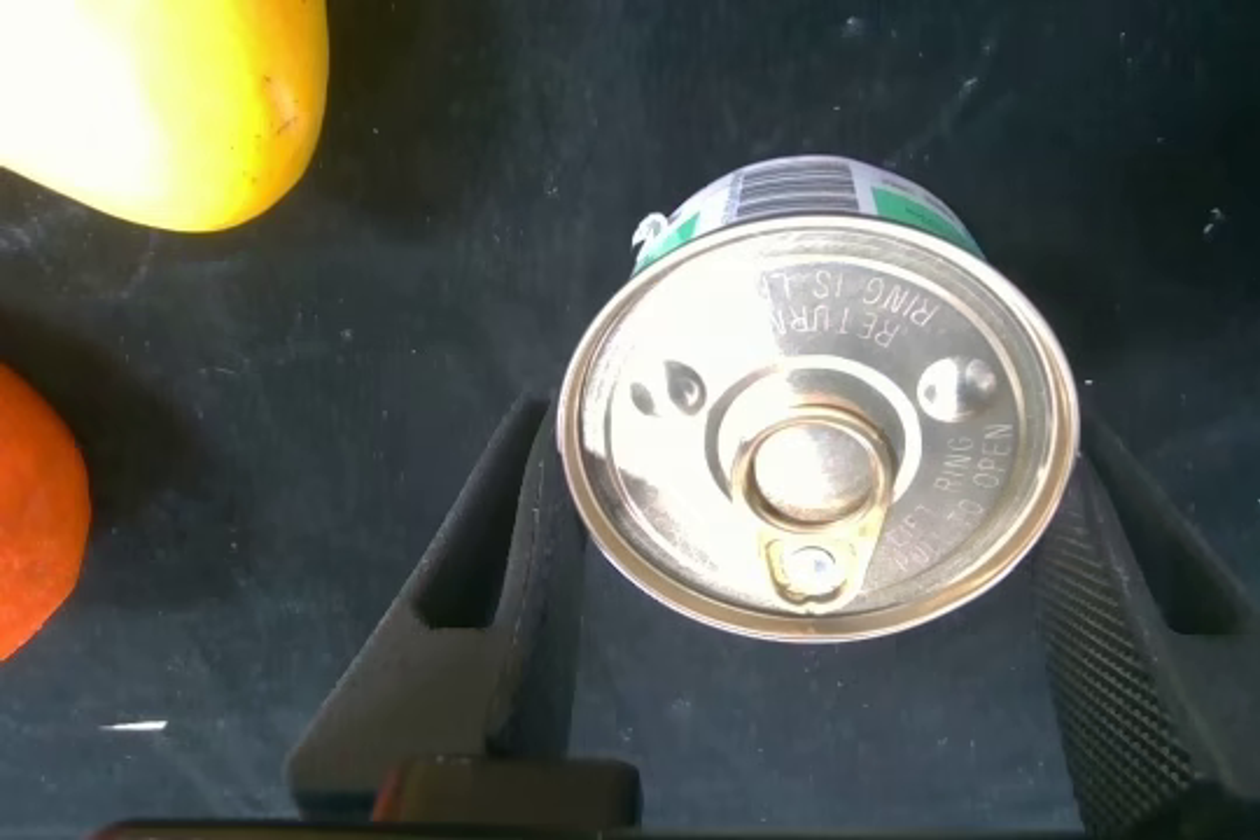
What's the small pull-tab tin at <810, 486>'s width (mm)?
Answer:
About 22 mm
